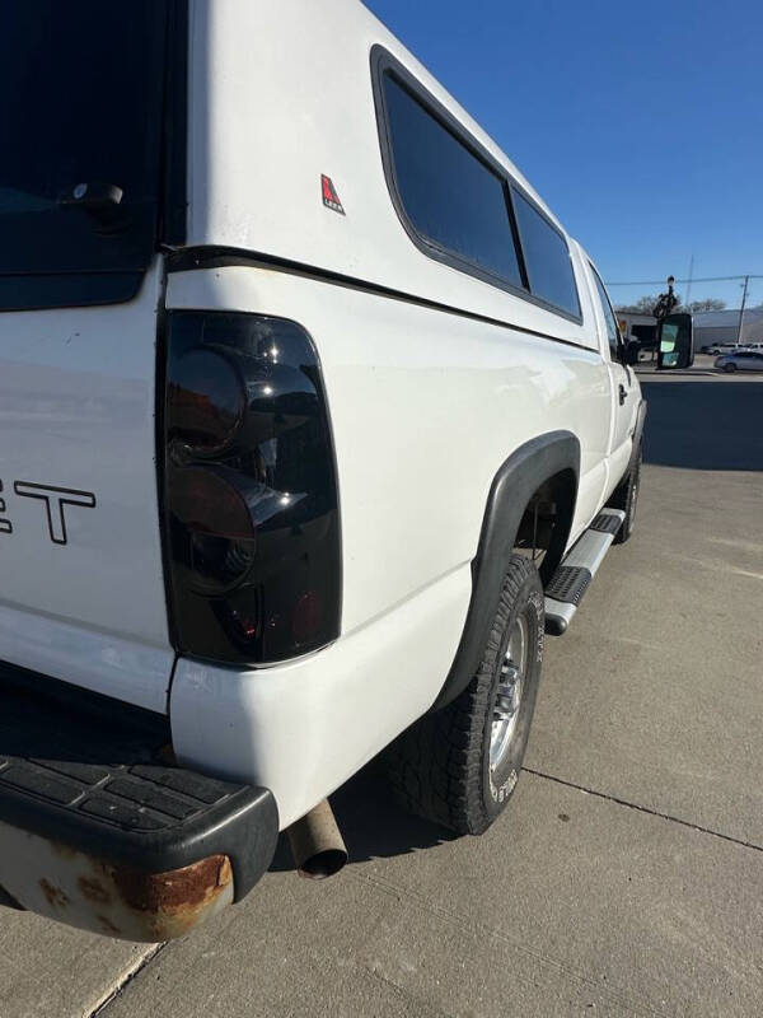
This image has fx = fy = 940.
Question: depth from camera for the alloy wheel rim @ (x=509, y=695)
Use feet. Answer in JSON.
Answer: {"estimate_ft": 8.1}

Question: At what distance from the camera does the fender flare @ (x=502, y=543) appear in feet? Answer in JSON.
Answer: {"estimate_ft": 6.9}

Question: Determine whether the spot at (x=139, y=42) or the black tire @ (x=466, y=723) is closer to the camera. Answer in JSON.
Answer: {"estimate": "spot at (x=139, y=42)"}

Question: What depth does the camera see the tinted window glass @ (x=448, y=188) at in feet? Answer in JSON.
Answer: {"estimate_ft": 7.3}

